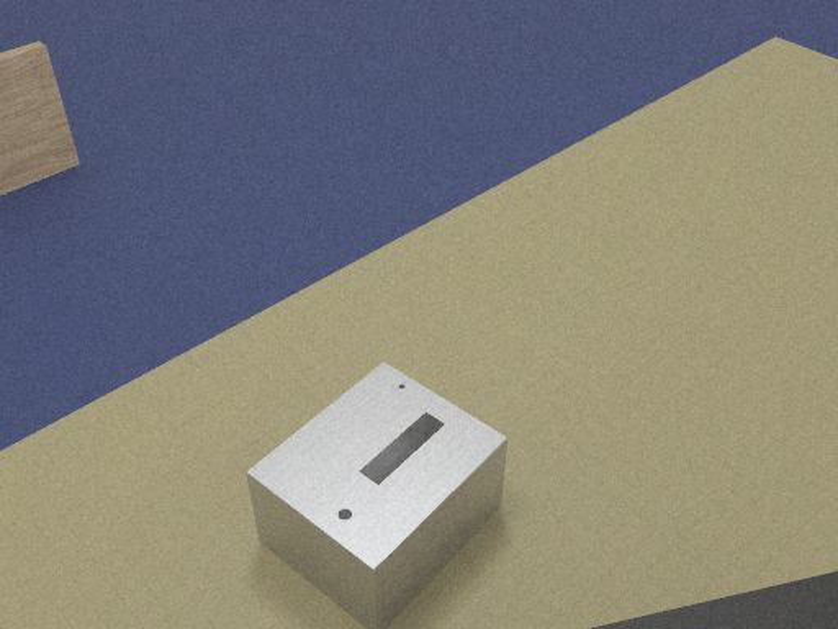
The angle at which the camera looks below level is 42°.
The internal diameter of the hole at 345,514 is 0.9 centimeters.
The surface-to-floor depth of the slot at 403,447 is 3.3 centimeters.
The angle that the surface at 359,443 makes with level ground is 0°.
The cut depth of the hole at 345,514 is 1.1 centimeters.
